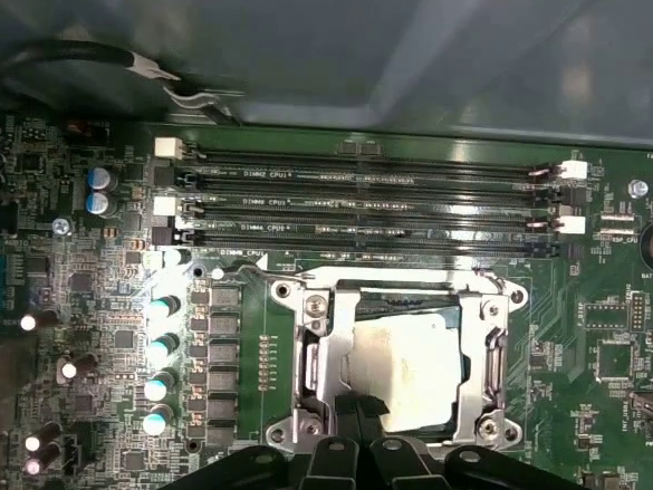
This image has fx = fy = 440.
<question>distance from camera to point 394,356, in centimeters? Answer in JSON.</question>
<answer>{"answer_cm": 16.7}</answer>
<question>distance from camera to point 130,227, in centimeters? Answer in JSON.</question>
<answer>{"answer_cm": 16.6}</answer>
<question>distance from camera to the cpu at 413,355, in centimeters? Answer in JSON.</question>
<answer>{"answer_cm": 16.7}</answer>
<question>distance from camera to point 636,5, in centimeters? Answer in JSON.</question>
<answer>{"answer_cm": 8.3}</answer>
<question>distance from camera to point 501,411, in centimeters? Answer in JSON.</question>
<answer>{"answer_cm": 17.3}</answer>
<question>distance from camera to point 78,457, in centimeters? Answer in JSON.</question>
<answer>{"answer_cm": 15.6}</answer>
